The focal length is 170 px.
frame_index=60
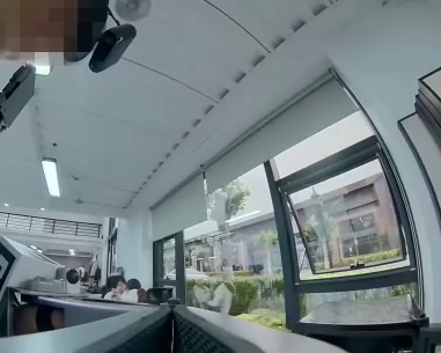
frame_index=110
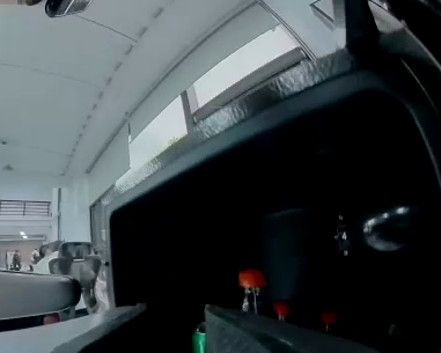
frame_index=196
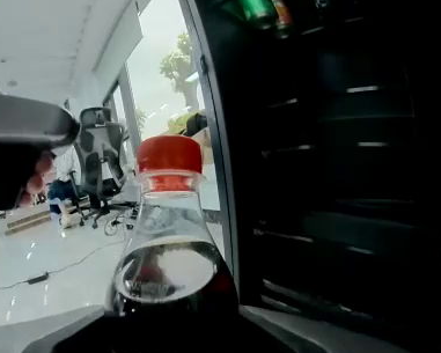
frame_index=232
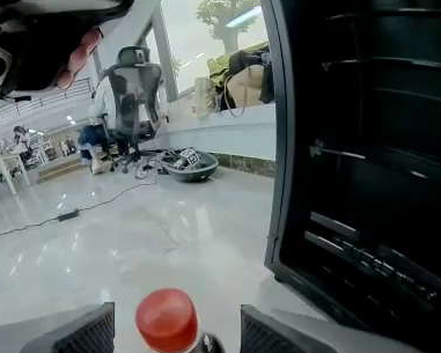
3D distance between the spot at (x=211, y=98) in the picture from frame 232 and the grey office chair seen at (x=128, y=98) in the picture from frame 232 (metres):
0.76
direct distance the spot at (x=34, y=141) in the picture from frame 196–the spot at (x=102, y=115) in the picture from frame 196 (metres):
1.64
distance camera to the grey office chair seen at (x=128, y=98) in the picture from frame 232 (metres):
1.44
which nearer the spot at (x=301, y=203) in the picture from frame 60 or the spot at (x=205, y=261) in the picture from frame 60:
spot at (x=301, y=203) in the picture from frame 60
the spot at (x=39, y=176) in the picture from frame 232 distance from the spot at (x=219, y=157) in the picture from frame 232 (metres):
3.41
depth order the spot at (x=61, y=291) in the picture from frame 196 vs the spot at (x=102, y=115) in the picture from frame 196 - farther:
spot at (x=102, y=115) in the picture from frame 196
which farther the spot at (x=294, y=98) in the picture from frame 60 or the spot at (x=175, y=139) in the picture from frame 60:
spot at (x=175, y=139) in the picture from frame 60
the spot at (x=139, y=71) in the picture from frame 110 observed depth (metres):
1.56
